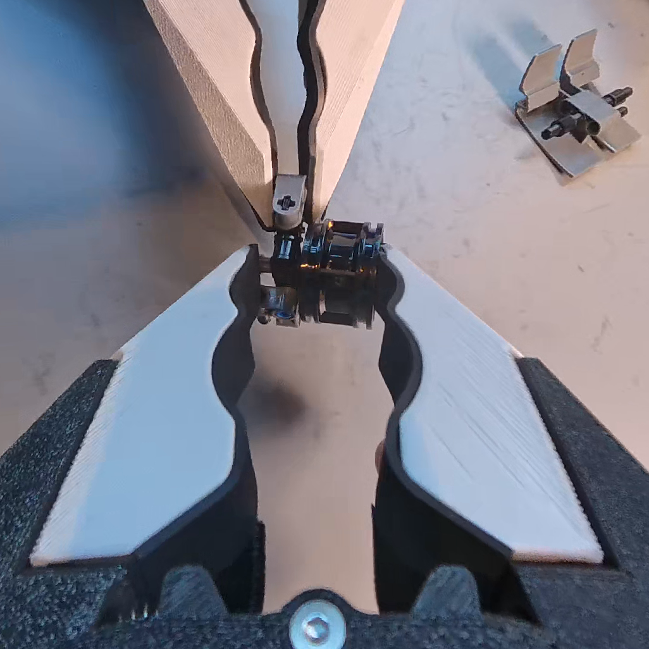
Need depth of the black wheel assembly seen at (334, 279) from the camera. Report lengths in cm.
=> Around 13.4 centimetres
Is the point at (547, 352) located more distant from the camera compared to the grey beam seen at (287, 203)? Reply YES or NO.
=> YES
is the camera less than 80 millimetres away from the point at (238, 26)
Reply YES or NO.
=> NO
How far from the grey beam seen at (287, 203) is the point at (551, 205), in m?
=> Around 0.142 metres
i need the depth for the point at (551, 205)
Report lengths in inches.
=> Around 8.8 inches
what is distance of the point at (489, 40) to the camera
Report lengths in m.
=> Around 0.243 metres
